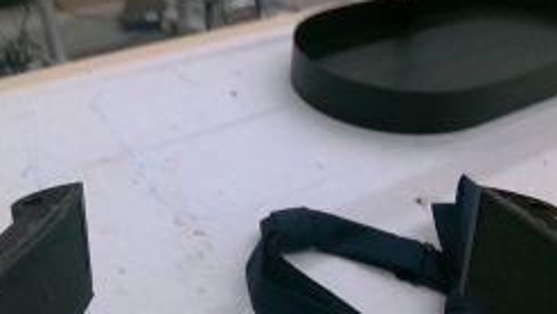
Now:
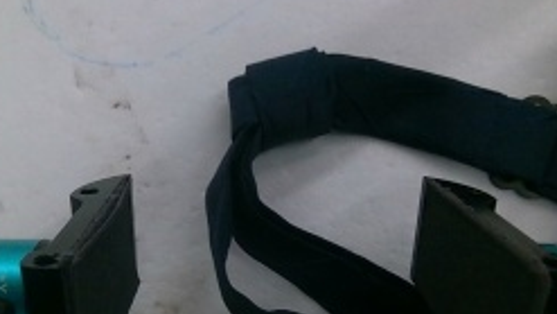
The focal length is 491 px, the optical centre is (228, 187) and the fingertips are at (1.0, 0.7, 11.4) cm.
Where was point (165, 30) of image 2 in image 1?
[226, 205]
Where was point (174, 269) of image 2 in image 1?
[223, 305]
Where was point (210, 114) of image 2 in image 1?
[248, 240]
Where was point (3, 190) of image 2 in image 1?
[126, 264]
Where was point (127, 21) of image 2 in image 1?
[205, 200]
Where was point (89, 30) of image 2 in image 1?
[184, 202]
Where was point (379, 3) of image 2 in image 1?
[336, 203]
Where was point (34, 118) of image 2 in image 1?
[149, 235]
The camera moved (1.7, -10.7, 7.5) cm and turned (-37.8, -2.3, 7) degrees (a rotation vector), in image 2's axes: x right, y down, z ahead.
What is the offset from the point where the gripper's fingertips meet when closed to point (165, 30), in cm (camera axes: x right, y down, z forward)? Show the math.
Same point in image 1: (226, 205)
Lens distortion: small
With the camera's turn undone = (226, 205) rotated by (37.8, 2.3, -7) degrees = (227, -166)
Parallax in y = -166 - 30 = -196 px
Pixels from centre = -166 - 187 = -353 px
Depth = (focal length * move down - pixels from centre * move ahead) / parallax = (491 * (-10.7) - (-353) * 7.5) / (-196) = (-5253.7 - (-2647.5)) / (-196) = -2606.2 / (-196) = 13.3 cm
Right of the camera = (x - centre x) * depth / focal length = (165 - 228) * 13.3 / 491 = -1.7 cm
Down from the camera = (y - centre y) * depth / focal length = (30 - 187) * 13.3 / 491 = -4.3 cm
From the fingertips = (right, down, depth) - fingertips = (-1.7, -4.3, 13.3) - (1.0, 0.7, 11.4) = (-2.7, -5.0, 1.9) cm
Between the fingers? no
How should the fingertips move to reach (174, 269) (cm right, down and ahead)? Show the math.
Same point in image 1: (223, 305)
Lens distortion: small
With the camera's turn undone = (223, 305) rotated by (37.8, 2.3, -7) degrees = (238, -35)
Parallax in y = -35 - 269 = -304 px
Pixels from centre = -35 - 187 = -222 px
Depth = (focal length * move down - pixels from centre * move ahead) / parallax = (491 * (-10.7) - (-222) * 7.5) / (-304) = (-5253.7 - (-1665)) / (-304) = -3588.7 / (-304) = 11.8 cm
Right of the camera = (x - centre x) * depth / focal length = (174 - 228) * 11.8 / 491 = -1.3 cm
Down from the camera = (y - centre y) * depth / focal length = (269 - 187) * 11.8 / 491 = 2.0 cm
From the fingertips = (right, down, depth) - fingertips = (-1.3, 2.0, 11.8) - (1.0, 0.7, 11.4) = (-2.3, 1.3, 0.4) cm
Between the fingers? maybe
